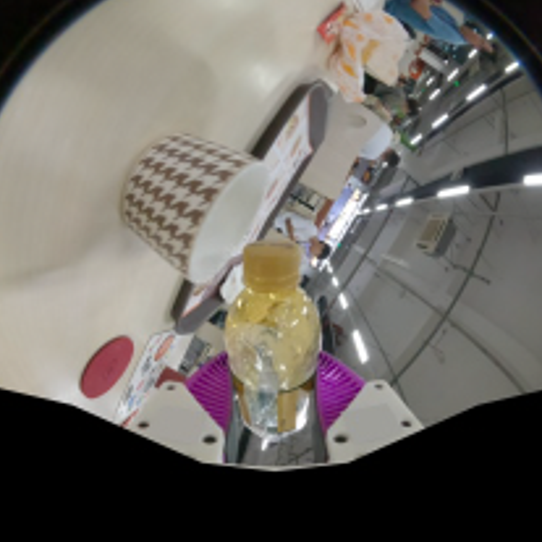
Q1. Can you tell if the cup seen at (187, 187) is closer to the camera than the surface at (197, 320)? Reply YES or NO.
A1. YES

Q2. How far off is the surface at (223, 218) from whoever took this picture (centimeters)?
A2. Depth: 11.0 cm.

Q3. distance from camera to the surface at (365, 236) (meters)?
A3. 7.354 m.

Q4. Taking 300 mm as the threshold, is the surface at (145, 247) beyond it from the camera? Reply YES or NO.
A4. NO

